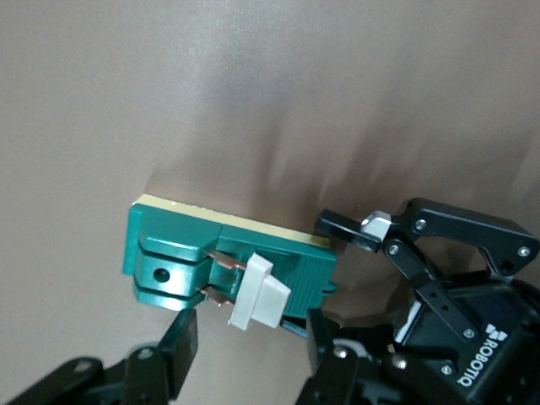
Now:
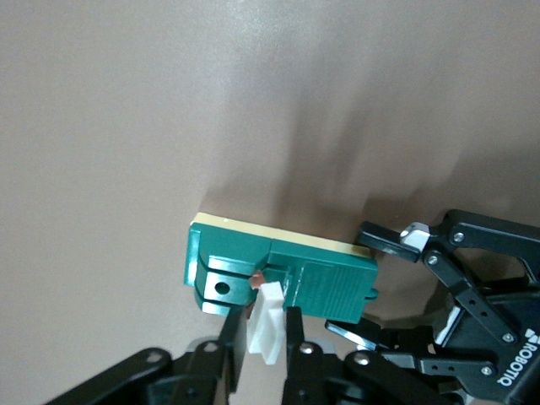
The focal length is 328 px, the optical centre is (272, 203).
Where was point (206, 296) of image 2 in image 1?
[143, 285]
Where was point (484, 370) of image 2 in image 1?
[444, 370]
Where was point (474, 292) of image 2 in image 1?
[435, 284]
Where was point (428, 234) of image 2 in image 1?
[389, 222]
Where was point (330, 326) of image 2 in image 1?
[285, 324]
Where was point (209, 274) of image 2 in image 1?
[147, 259]
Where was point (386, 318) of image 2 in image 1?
[345, 316]
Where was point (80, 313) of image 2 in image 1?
[2, 309]
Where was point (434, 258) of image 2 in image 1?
[395, 247]
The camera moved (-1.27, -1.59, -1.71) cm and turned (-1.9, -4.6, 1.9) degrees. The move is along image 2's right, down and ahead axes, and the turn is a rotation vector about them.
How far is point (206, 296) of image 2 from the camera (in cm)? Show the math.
In image 1: (143, 285)
Lens distortion: small
Corrected for the turn = (143, 285) rotated by (1.9, 4.6, -1.9) degrees = (176, 275)
Parallax in x = 176 - 206 = -30 px
Pixels from centre = 176 - 272 = -96 px
Depth = (focal length · move right - pixels from centre · move ahead) / parallax = (328 · (-1.27) - (-96) · (-1.71)) / (-30) = (-416.56 - 164.16) / (-30) = -580.72 / (-30) = 19.4 cm
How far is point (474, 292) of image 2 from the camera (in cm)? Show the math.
In image 1: (435, 284)
Lens distortion: small
Corrected for the turn = (435, 284) rotated by (1.9, 4.6, -1.9) degrees = (470, 270)
Parallax in y = 270 - 292 = -22 px
Pixels from centre = 270 - 203 = 67 px
Depth = (focal length · move down - pixels from centre · move ahead) / parallax = (328 · (-1.59) - 67 · (-1.71)) / (-22) = (-521.52 - (-114.57)) / (-22) = -406.95 / (-22) = 18.5 cm
